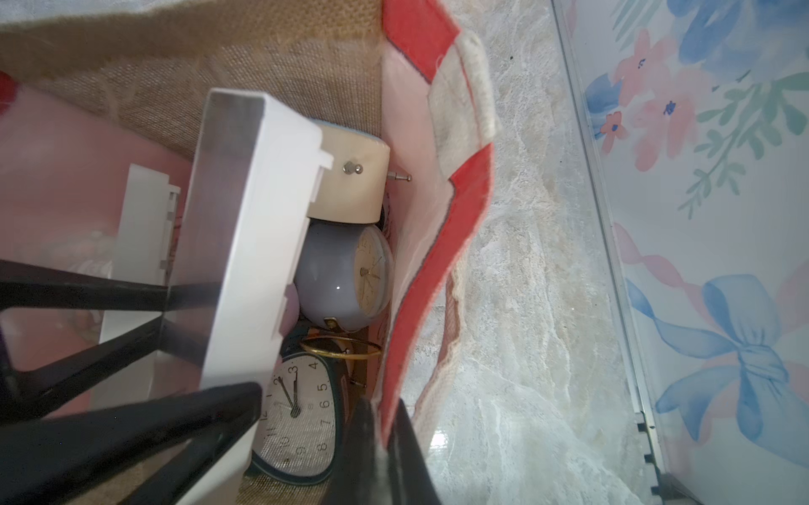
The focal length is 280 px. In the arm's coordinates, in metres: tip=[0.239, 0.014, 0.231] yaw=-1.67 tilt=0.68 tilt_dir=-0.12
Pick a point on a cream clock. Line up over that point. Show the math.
Cream clock: pixel (354, 174)
Going straight down, the gripper lands at: (392, 413)
Gap right in the image ~ -0.024 m
Gap up in the image ~ 0.109 m
Image right, in the arm's axes = (cos(yaw), sin(yaw)) = (cos(-1.67), sin(-1.67)) = (-0.099, -0.995)
Image up, in the arm's axes = (-sin(yaw), cos(yaw)) = (0.995, -0.099)
Move = gap right * image right + gap up * image up = -0.024 * (-0.099, -0.995) + 0.109 * (0.995, -0.099) = (0.111, 0.013) m
New position = tip + move = (0.239, 0.014) + (0.111, 0.013) = (0.350, 0.027) m
Distance to move = sqrt(0.111**2 + 0.013**2) = 0.112 m
Lined up already (within 0.02 m)? 0.112 >= 0.02, so no
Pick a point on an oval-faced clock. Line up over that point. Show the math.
Oval-faced clock: pixel (302, 419)
Going straight down, the gripper lands at: (392, 413)
Gap right in the image ~ -0.065 m
Gap up in the image ~ -0.041 m
Image right, in the arm's axes = (cos(yaw), sin(yaw)) = (cos(-1.67), sin(-1.67)) = (-0.099, -0.995)
Image up, in the arm's axes = (-sin(yaw), cos(yaw)) = (0.995, -0.099)
Move = gap right * image right + gap up * image up = -0.065 * (-0.099, -0.995) + (-0.041) * (0.995, -0.099) = (-0.034, 0.069) m
New position = tip + move = (0.239, 0.014) + (-0.034, 0.069) = (0.205, 0.083) m
Distance to move = sqrt((-0.034)**2 + 0.069**2) = 0.077 m
Lined up already (within 0.02 m)? 0.077 >= 0.02, so no
